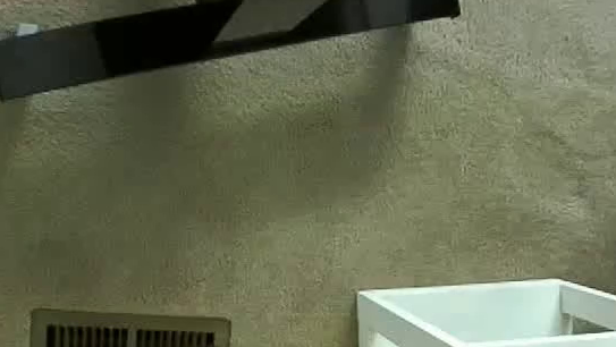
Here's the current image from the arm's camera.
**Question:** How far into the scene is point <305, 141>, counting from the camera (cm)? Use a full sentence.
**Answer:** In camera coordinates, point <305, 141> has a depth of 127.9 cm.

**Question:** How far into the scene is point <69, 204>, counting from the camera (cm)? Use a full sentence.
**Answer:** In camera coordinates, point <69, 204> has a depth of 120.3 cm.

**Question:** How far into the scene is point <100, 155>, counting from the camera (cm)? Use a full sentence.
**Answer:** In camera coordinates, point <100, 155> has a depth of 121.2 cm.

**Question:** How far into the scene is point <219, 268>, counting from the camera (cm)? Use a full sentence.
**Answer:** In camera coordinates, point <219, 268> has a depth of 125.3 cm.

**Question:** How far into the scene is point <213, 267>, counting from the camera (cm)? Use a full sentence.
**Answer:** In camera coordinates, point <213, 267> has a depth of 125.1 cm.

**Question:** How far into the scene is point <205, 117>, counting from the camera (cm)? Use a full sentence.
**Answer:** In camera coordinates, point <205, 117> has a depth of 124.5 cm.

